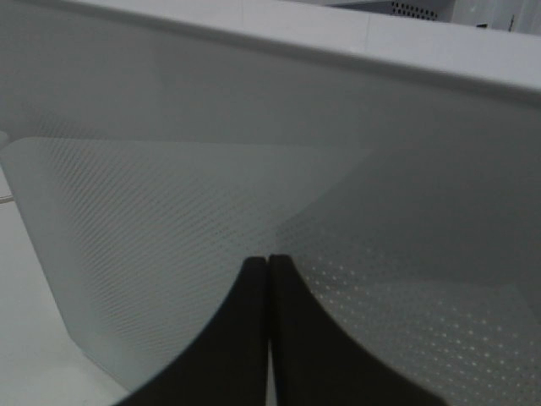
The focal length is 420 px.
Input: Depth comparison between pixel <415, 314> and pixel <513, 220>: which is farther? Reply in plain English.
Output: Looks like pixel <415, 314>.
Input: Give the depth of pixel <469, 390> relative to the camera. No need to be exact. Reply in plain English.
Output: That's 112 millimeters.
Input: How far is it from pixel <209, 106> over to pixel <415, 314>? No need to be exact. Reply in plain English.
Output: Estimated: 78 millimeters.
Input: depth check: pixel <197, 266> vs pixel <117, 355>, which is farther
Reply in plain English.
Output: I'd go with pixel <117, 355>.
Input: I want to know how far pixel <209, 106> is from the camera. No need to be exact. Reply in plain English.
Output: It's roughly 115 millimeters from the lens.
Input: Estimate how far from the lens pixel <287, 284> is. No need to be exact. Reply in plain English.
Output: Depth: 99 millimeters.
